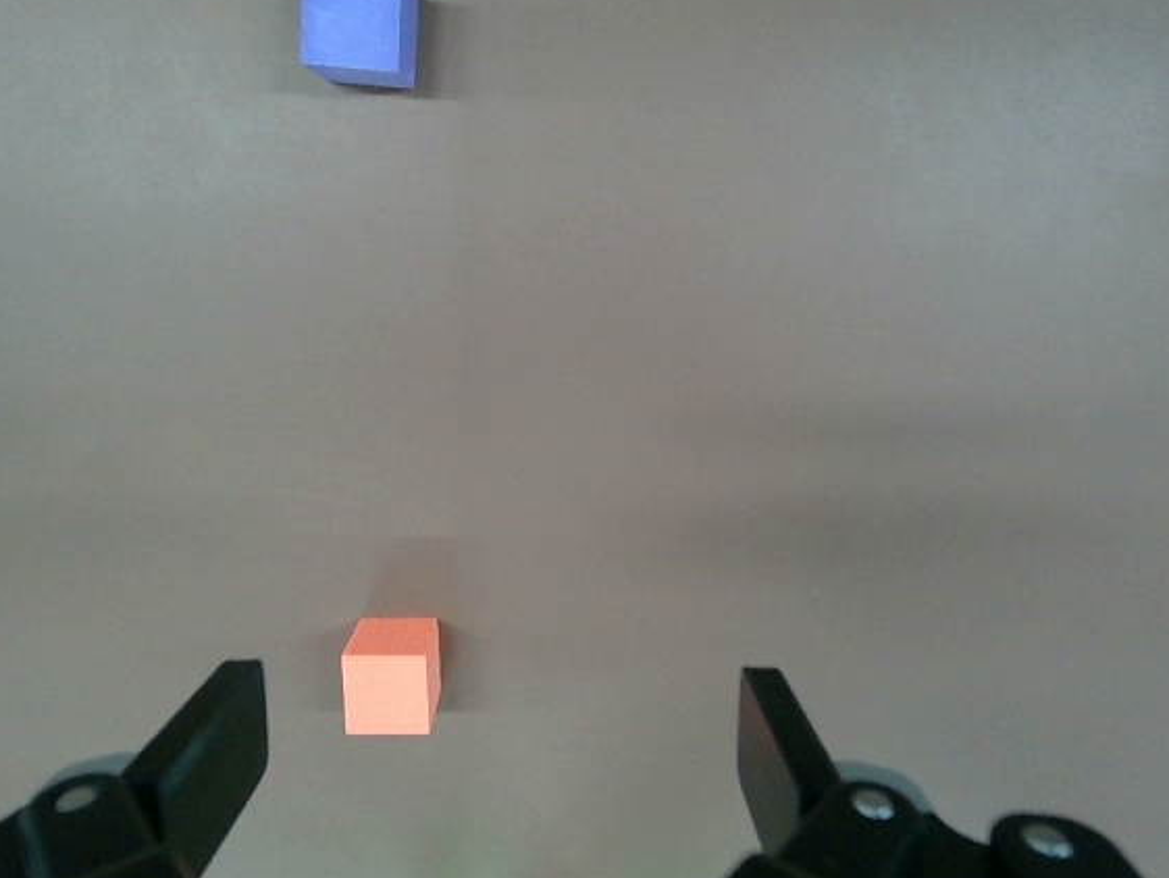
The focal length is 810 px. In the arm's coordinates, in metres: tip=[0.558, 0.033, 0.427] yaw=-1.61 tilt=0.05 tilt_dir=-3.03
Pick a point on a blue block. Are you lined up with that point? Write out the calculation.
Blue block: at (360, 9)
Where the gripper would land: (537, 370)
Error right in the image ≈ -0.102 m
Error up in the image ≈ 0.231 m
Image right, in the arm's axes = (cos(yaw), sin(yaw)) = (cos(-1.61), sin(-1.61)) = (-0.039, -0.999)
Image up, in the arm's axes = (-sin(yaw), cos(yaw)) = (0.999, -0.039)
Move = error right × image right + error up × image up = -0.102 × (-0.039, -0.999) + 0.231 × (0.999, -0.039) = (0.235, 0.093) m
Target = tip + move = (0.558, 0.033) + (0.235, 0.093) = (0.793, 0.126) m
Distance to move = √(0.235² + 0.093²) = 0.253 m
Lined up (within 0.02 m)? 0.253 ≥ 0.02, so no
